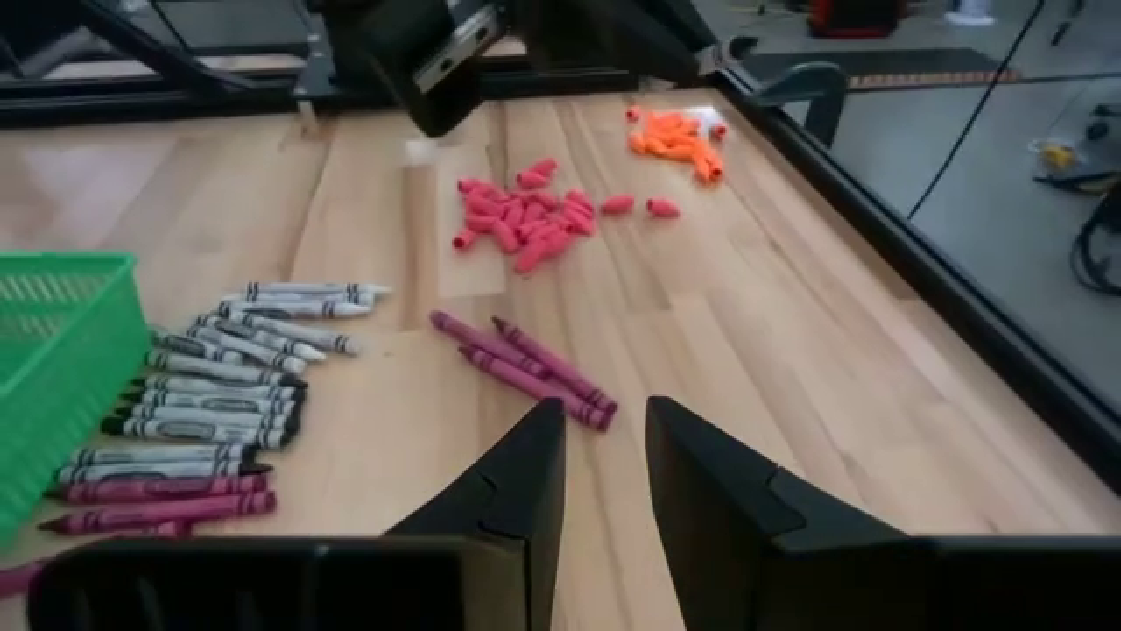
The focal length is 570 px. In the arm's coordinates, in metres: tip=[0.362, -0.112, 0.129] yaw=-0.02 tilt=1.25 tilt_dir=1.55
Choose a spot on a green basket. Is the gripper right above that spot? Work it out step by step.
Green basket: at (76, 342)
Going straight down, the gripper lands: below the image
Error right in the image ≈ -0.218 m
Error up in the image ≈ 0.112 m
Image right, in the arm's axes = (cos(yaw), sin(yaw)) = (cos(-0.02), sin(-0.02)) = (1.000, -0.020)
Image up, in the arm's axes = (-sin(yaw), cos(yaw)) = (0.020, 1.000)
Move = error right × image right + error up × image up = -0.218 × (1.000, -0.020) + 0.112 × (0.020, 1.000) = (-0.216, 0.116) m
Target = tip + move = (0.362, -0.112) + (-0.216, 0.116) = (0.146, 0.004) m
Length of the move = √((-0.216)² + 0.116²) = 0.245 m
Lined up (within 0.02 m)? 0.245 ≥ 0.02, so no
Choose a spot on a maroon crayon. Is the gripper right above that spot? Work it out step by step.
Maroon crayon: at (114, 491)
Going straight down, the gripper lands: below the image
Error right in the image ≈ -0.196 m
Error up in the image ≈ 0.067 m
Image right, in the arm's axes = (cos(yaw), sin(yaw)) = (cos(-0.02), sin(-0.02)) = (1.000, -0.020)
Image up, in the arm's axes = (-sin(yaw), cos(yaw)) = (0.020, 1.000)
Move = error right × image right + error up × image up = -0.196 × (1.000, -0.020) + 0.067 × (0.020, 1.000) = (-0.195, 0.071) m
Target = tip + move = (0.362, -0.112) + (-0.195, 0.071) = (0.167, -0.041) m
Length of the move = √((-0.195)² + 0.071²) = 0.208 m
Lined up (within 0.02 m)? 0.208 ≥ 0.02, so no
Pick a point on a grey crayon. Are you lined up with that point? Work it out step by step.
Grey crayon: at (184, 453)
Going straight down, the gripper lands: below the image
Error right in the image ≈ -0.176 m
Error up in the image ≈ 0.087 m
Image right, in the arm's axes = (cos(yaw), sin(yaw)) = (cos(-0.02), sin(-0.02)) = (1.000, -0.020)
Image up, in the arm's axes = (-sin(yaw), cos(yaw)) = (0.020, 1.000)
Move = error right × image right + error up × image up = -0.176 × (1.000, -0.020) + 0.087 × (0.020, 1.000) = (-0.174, 0.091) m
Target = tip + move = (0.362, -0.112) + (-0.174, 0.091) = (0.188, -0.021) m
Length of the move = √((-0.174)² + 0.091²) = 0.196 m
Lined up (within 0.02 m)? 0.196 ≥ 0.02, so no
